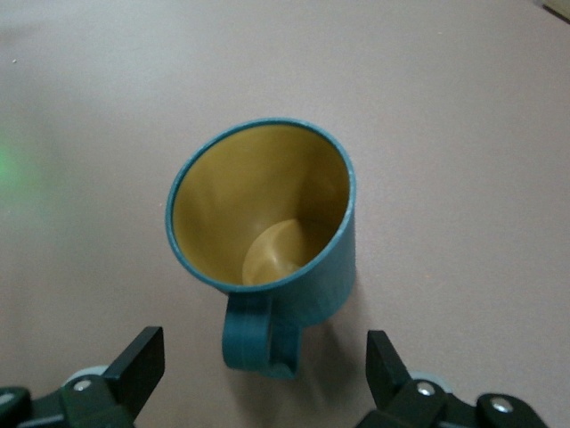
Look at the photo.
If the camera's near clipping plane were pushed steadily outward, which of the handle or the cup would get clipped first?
the handle
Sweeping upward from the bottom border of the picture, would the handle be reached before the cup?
yes
